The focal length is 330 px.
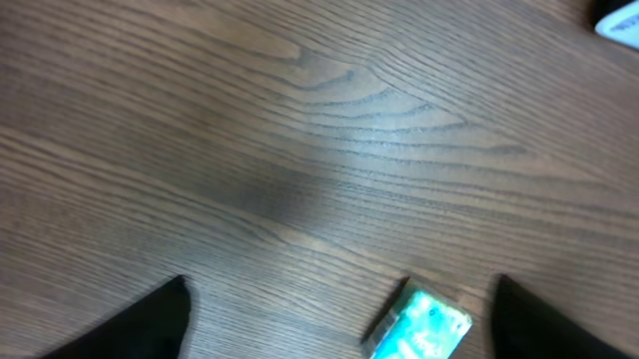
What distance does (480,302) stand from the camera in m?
0.27

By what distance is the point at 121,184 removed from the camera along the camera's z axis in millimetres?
227

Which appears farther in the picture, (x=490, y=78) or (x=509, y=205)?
(x=509, y=205)

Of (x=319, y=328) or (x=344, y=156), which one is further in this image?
(x=319, y=328)

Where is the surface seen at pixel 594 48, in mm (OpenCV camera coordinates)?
(203, -98, 238)

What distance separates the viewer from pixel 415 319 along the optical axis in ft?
0.79

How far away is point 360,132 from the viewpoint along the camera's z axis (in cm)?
23.5

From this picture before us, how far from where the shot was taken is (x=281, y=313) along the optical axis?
0.841 feet

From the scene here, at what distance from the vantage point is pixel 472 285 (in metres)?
0.27

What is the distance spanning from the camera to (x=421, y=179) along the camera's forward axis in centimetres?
24.5

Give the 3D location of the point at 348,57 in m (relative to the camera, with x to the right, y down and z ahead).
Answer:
(0.020, -0.086, 0.225)

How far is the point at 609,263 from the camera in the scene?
10.77 inches

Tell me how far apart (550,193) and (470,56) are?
12.8cm

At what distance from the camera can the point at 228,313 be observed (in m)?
0.25

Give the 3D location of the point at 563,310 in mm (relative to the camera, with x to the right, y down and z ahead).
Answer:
(211, 113, 278)

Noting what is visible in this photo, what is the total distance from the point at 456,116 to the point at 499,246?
113 millimetres

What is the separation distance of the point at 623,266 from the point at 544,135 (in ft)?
0.47

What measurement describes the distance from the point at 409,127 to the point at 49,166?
25.4 cm

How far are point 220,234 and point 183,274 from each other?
0.139ft

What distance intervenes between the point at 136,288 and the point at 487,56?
31.1 centimetres

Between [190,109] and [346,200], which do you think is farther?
[346,200]
